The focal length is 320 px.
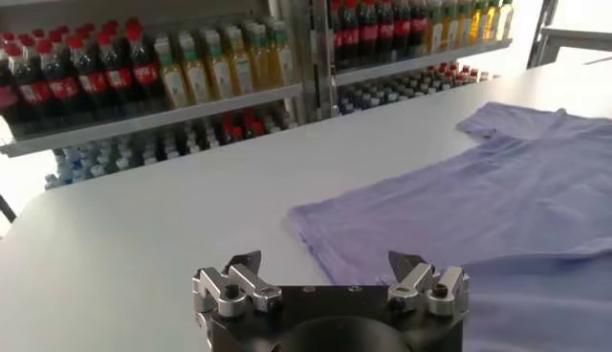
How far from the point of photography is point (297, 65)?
1055mm

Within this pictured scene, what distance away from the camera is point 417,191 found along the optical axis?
0.40 m

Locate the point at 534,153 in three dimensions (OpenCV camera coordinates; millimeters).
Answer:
(332, -40, 455)

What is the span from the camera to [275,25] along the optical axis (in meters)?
1.00

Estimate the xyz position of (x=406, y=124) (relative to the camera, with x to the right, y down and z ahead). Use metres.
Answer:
(0.183, -0.102, 0.570)

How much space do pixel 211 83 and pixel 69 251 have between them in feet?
2.48

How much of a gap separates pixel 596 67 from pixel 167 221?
993 mm

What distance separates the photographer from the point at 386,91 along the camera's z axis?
135.6 cm

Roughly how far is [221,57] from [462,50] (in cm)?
94.9

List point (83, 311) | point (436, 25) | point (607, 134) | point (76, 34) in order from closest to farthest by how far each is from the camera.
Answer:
1. point (83, 311)
2. point (607, 134)
3. point (76, 34)
4. point (436, 25)

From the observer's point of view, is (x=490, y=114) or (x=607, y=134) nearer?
(x=607, y=134)

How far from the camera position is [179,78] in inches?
37.37

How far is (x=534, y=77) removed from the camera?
28.37 inches

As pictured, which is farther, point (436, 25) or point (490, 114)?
point (436, 25)

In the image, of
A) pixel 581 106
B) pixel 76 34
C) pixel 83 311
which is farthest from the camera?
pixel 76 34

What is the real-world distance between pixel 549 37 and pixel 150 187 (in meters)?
1.50

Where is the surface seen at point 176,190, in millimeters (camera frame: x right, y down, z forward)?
(-187, 14, 455)

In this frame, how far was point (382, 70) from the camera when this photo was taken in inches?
46.43

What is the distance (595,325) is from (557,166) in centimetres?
25.4

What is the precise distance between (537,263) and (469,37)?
1280mm

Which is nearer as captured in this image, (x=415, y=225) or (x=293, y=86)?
(x=415, y=225)

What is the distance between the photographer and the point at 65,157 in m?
1.11

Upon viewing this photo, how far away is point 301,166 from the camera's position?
480 mm
